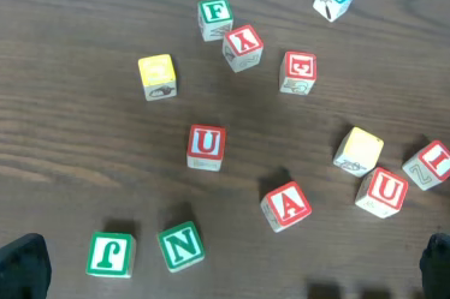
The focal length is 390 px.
(1) If the block @ (284, 203) were knocked directly away from the plain cube @ (356, 156), would it slide toward the right or left edge of the picture?
Solution: Left.
(2) Setting something down next to the block @ (284, 203) but not between the block @ (284, 203) and the plain cube @ (356, 156), which side of the block @ (284, 203) should it go, right or left?
Solution: Left.
